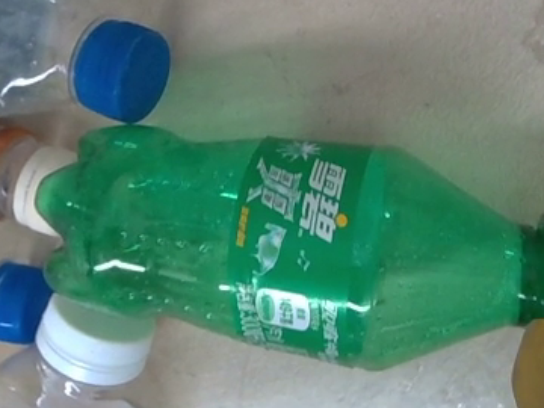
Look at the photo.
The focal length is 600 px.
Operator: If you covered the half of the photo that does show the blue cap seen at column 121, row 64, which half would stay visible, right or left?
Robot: Right.
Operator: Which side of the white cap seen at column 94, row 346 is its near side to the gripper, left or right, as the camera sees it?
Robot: Right.
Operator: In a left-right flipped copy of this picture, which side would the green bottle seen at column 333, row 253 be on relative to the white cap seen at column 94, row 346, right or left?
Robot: Left.
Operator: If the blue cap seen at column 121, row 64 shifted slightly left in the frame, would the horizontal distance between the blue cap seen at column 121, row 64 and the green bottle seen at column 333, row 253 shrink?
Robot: No.
